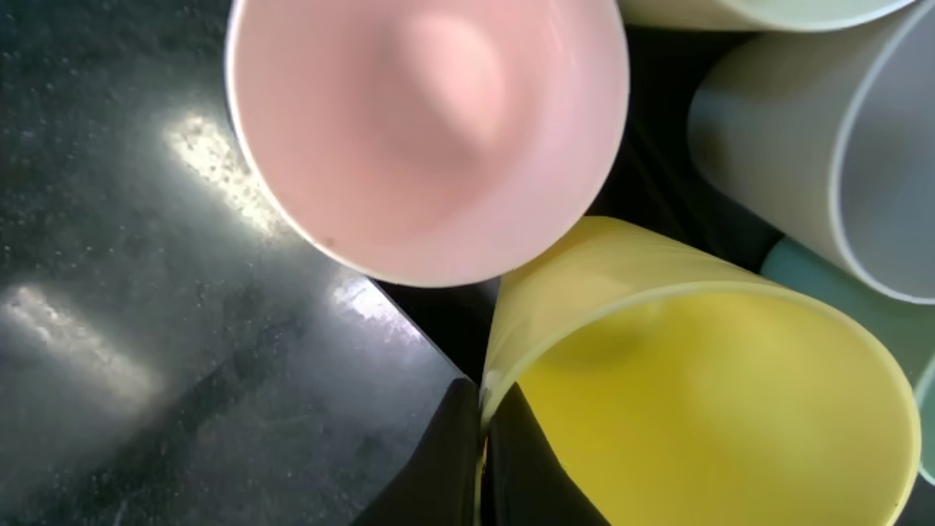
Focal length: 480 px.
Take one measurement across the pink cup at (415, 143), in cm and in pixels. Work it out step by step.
Actual size: about 7.3 cm
Edge pixels: (241, 143), (618, 143)
Apparent size = 618 - 241 = 377 px
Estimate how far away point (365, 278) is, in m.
0.195
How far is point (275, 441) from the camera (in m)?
0.217
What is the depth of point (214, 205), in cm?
18.1
